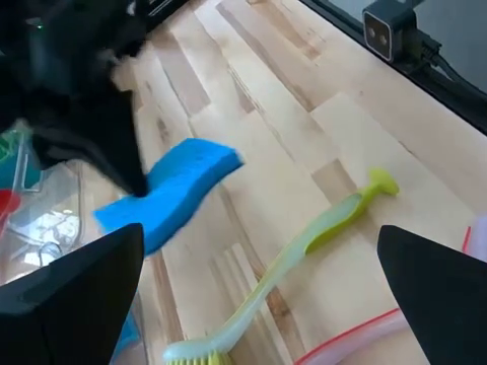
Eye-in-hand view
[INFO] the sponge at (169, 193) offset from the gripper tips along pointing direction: 4.8 inches.
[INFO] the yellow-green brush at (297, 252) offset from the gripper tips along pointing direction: 6.2 inches.
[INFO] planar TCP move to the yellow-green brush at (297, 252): 1.7 inches to the right, 4.0 inches down.
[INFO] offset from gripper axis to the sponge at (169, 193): 2.3 inches to the left, 1.1 inches down.
